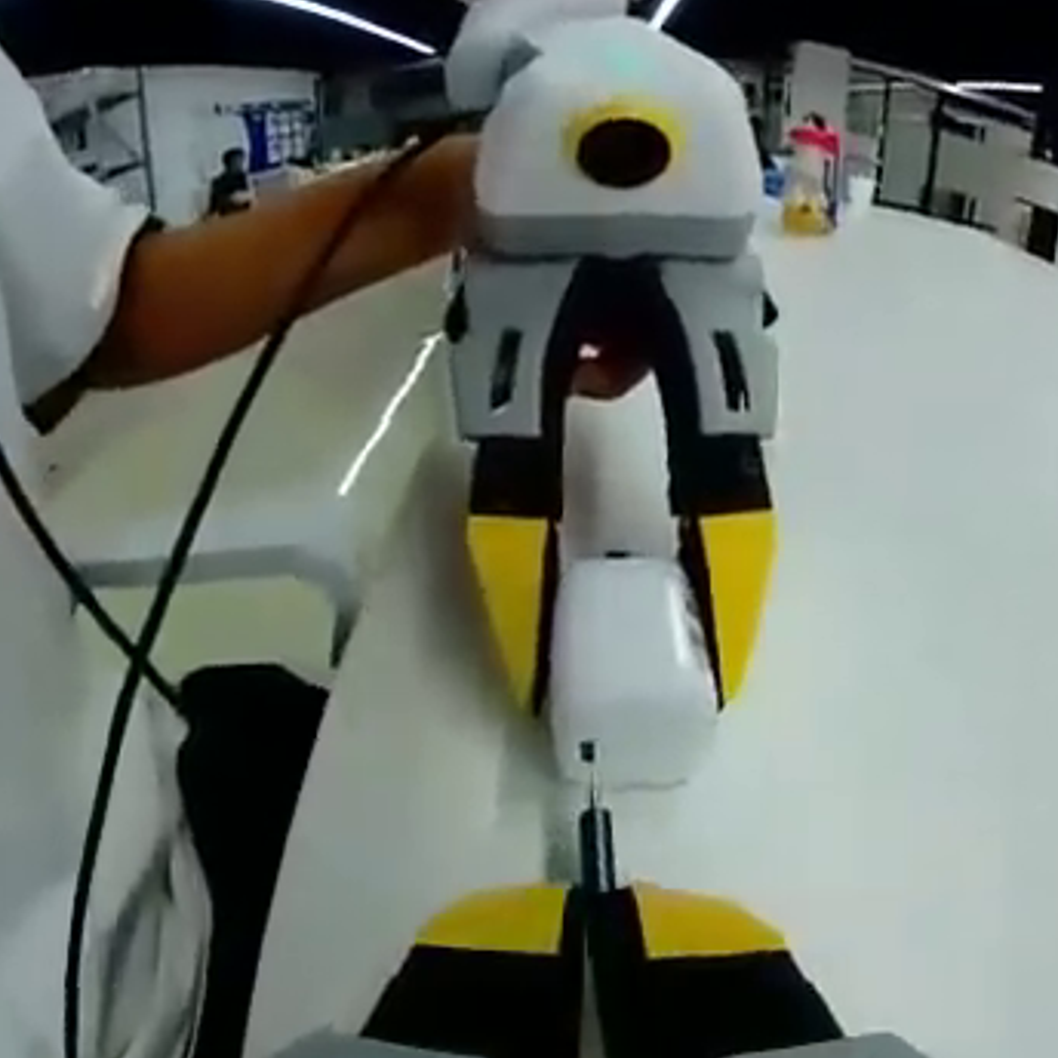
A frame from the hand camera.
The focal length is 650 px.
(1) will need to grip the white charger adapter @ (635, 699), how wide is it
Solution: It's about 3.5cm across.
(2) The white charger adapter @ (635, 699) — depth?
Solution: I'd say 13.7cm.
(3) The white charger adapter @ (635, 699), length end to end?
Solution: close to 5.5cm
